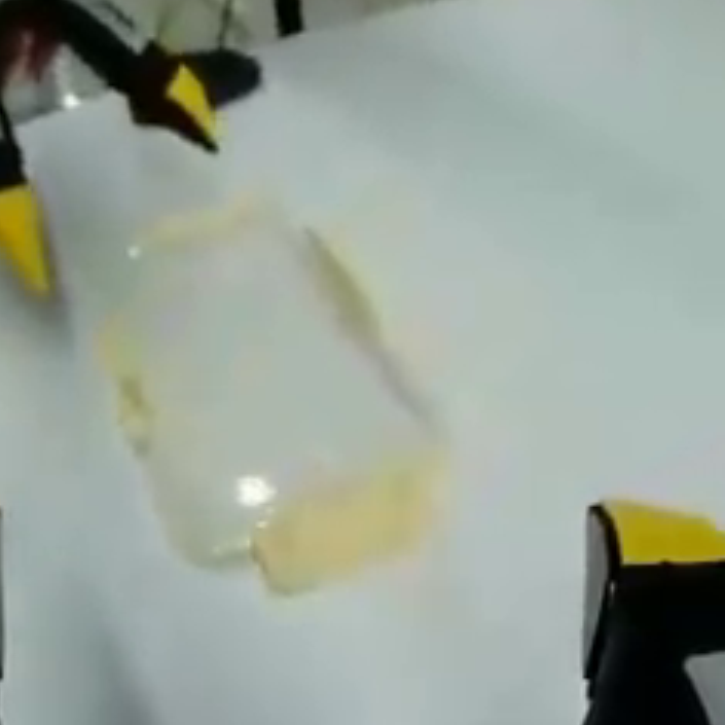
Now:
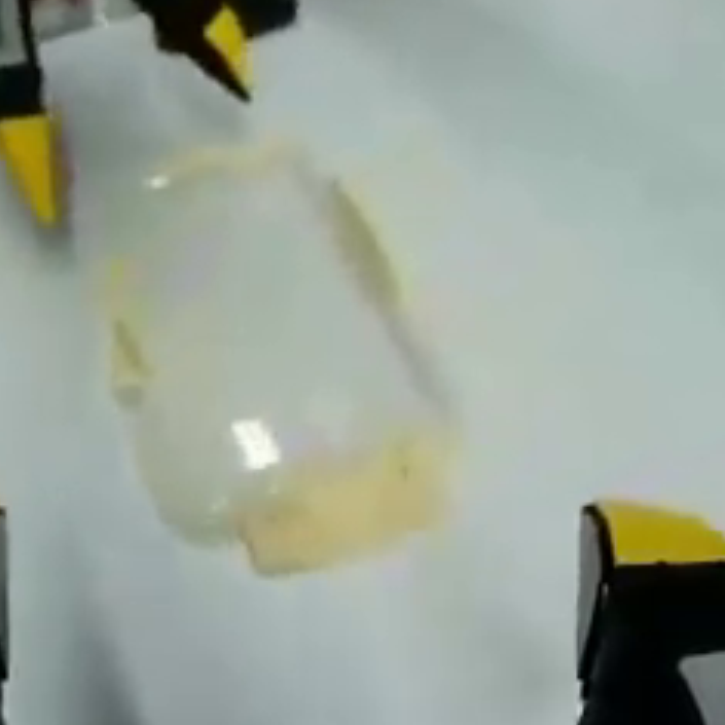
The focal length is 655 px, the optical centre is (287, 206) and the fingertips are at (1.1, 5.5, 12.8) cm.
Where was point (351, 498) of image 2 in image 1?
[352, 520]
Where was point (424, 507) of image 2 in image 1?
[420, 523]
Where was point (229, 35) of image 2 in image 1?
[192, 94]
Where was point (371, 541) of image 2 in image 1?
[374, 558]
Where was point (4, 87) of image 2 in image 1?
out of view
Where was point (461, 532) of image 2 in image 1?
[456, 544]
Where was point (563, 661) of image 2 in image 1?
[566, 663]
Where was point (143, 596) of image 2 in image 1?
[162, 624]
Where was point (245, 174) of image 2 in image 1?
[224, 232]
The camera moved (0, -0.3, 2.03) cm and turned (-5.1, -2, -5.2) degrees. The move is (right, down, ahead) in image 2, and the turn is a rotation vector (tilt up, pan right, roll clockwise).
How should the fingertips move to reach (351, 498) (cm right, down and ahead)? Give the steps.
Match in image 1: (352, 520)
Lens distortion: too large to triangulate
Depth by eye ≈ 19.7 cm
Right of the camera ≈ 2.1 cm
Down from the camera ≈ 9.5 cm
From the fingertips = (right, down, depth) − fingertips = (2.1, 9.5, 19.7) − (1.1, 5.5, 12.8) = (1.0, 4.0, 6.9) cm
Between the fingers? no
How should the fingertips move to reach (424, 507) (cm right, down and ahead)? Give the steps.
Match in image 1: (420, 523)
Lens distortion: too large to triangulate
Depth by eye ≈ 19.3 cm
Right of the camera ≈ 4.4 cm
Down from the camera ≈ 9.7 cm
From the fingertips = (right, down, depth) − fingertips = (4.4, 9.7, 19.3) − (1.1, 5.5, 12.8) = (3.3, 4.2, 6.5) cm
Between the fingers? no
